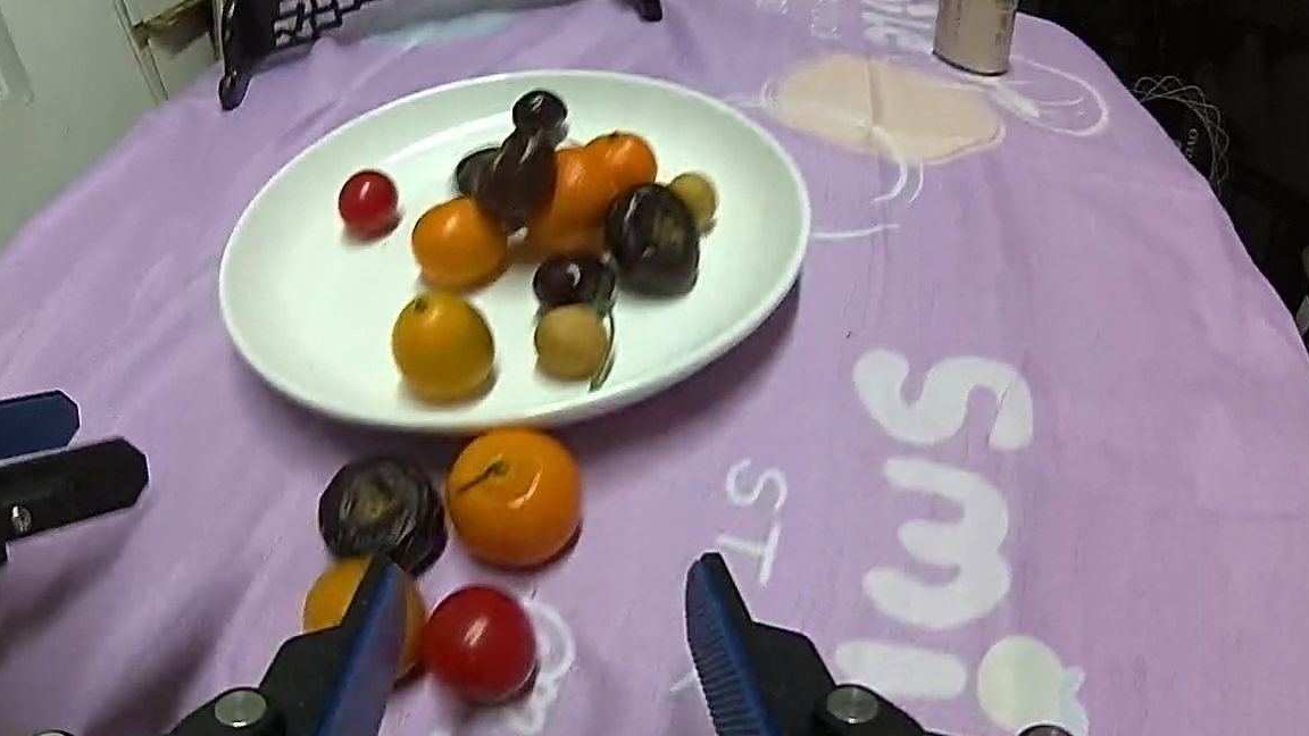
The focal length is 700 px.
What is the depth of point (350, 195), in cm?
31.1
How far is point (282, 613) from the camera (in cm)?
20.6
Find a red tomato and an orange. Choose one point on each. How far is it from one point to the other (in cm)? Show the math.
Red tomato: at (475, 636), depth ≈ 17.1 cm
Orange: at (513, 482), depth ≈ 19.3 cm
Gap across the image ≈ 3.8 cm
Depth gap = 19.3 - 17.1 = 2.2 cm
Straight-line distance = sqrt(gap across the image^2 + depth gap^2) = sqrt(3.8^2 + 2.2^2) = 4.4 cm
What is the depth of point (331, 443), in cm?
25.4
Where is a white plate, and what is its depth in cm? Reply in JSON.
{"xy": [310, 303], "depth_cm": 29.7}
